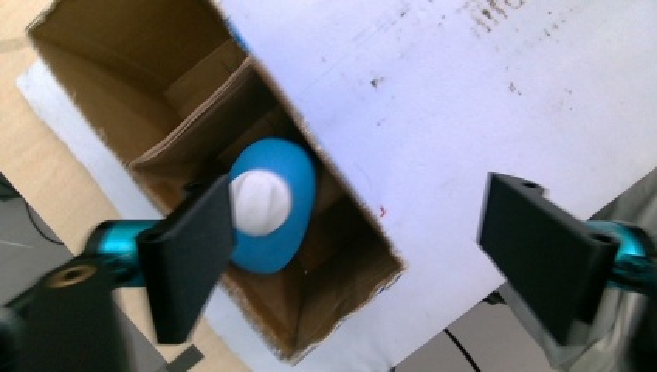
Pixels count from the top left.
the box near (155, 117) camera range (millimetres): 286
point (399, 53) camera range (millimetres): 351
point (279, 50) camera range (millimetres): 352
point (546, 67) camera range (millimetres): 350
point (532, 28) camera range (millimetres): 347
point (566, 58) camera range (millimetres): 349
